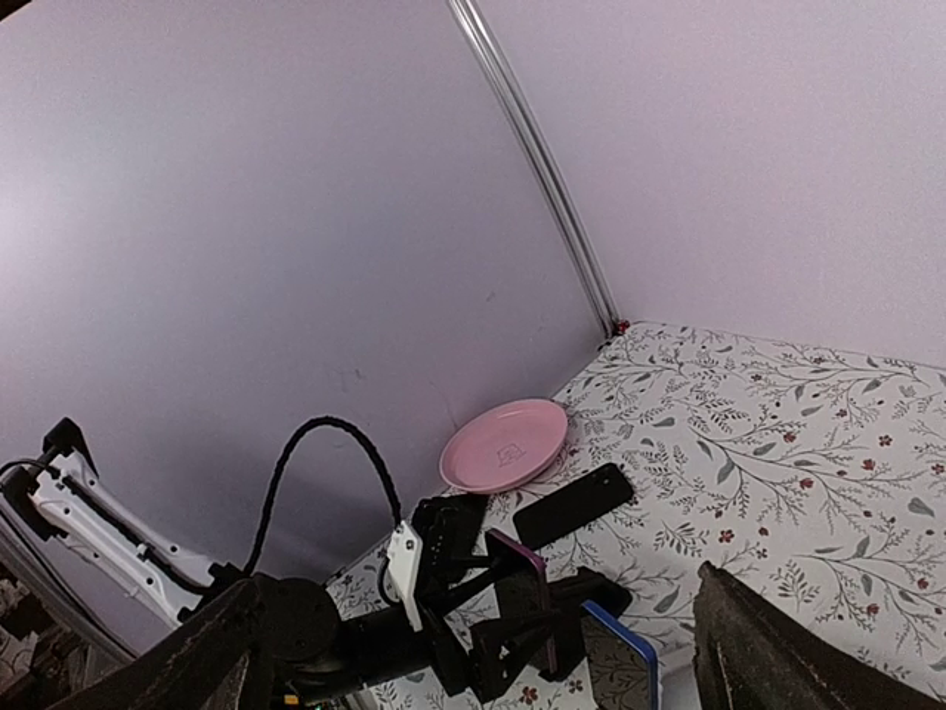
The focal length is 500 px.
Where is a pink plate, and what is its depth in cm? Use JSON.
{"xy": [510, 443], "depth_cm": 74.9}
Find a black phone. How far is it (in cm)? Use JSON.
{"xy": [602, 488], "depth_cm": 58.3}
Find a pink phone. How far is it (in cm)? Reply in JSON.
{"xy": [521, 585], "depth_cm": 38.1}
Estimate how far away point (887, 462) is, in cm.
39.4
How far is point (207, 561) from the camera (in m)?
0.333
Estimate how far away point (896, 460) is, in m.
0.388
